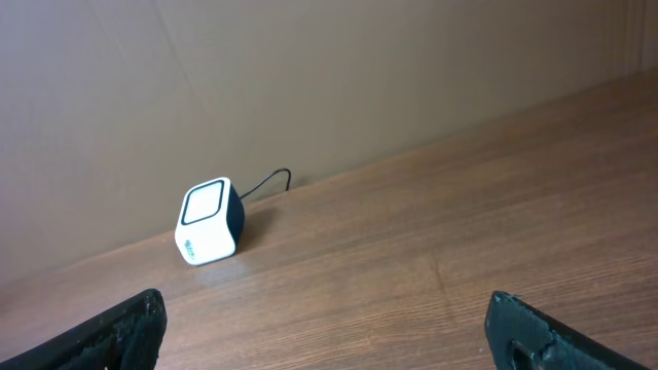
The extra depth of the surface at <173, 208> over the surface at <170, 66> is 0.124 m.
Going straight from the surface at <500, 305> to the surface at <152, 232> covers 0.766 m.
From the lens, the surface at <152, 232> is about 0.721 m away.
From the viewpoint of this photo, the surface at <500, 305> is 0.087 m away.
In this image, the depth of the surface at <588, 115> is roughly 0.491 m.
